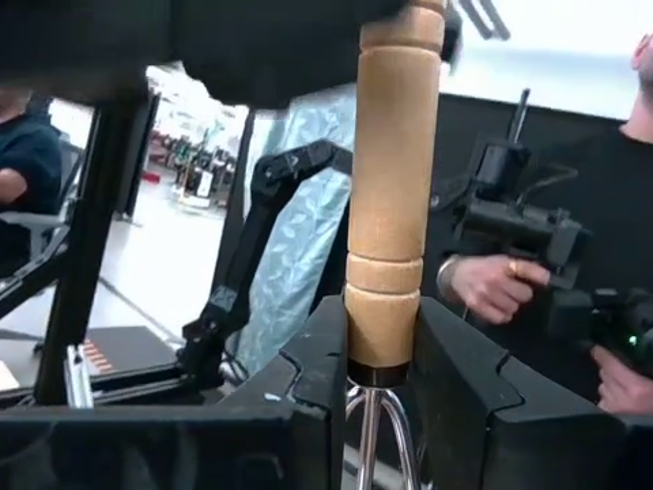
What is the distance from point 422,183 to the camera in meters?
0.093

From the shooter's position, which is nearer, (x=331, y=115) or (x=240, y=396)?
(x=240, y=396)

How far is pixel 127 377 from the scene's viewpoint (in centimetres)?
69.4

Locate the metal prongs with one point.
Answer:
[373, 429]

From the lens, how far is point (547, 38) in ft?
6.175

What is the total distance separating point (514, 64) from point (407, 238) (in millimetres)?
2170

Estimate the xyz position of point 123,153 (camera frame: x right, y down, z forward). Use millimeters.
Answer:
(-241, -109, 527)

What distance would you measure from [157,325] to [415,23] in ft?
10.872

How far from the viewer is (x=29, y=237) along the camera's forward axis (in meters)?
1.895

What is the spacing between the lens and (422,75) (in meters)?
0.086

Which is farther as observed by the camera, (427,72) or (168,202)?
(168,202)

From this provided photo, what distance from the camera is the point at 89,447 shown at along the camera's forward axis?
0.035 metres

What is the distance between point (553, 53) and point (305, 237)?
1.394m

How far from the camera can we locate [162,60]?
81 millimetres

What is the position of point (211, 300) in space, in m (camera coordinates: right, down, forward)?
(-0.197, 0.095, 0.762)

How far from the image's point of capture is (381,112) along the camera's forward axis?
8.8cm

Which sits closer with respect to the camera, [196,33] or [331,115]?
[196,33]
